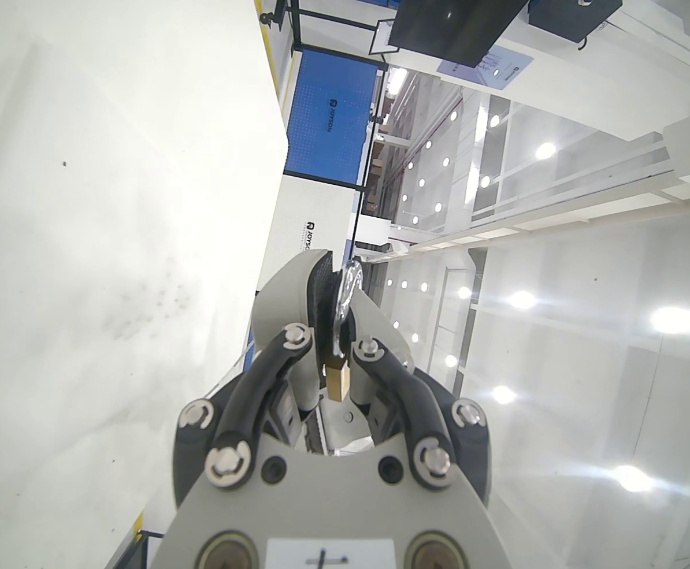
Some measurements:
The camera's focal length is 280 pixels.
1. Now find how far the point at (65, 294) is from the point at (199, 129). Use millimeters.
170 millimeters
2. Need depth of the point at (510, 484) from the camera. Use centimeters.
410.1 centimeters
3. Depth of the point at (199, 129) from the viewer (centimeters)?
22.9 centimeters
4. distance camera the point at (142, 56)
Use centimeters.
14.3 centimeters
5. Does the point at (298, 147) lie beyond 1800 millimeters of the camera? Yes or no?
yes
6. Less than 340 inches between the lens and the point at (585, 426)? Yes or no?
yes
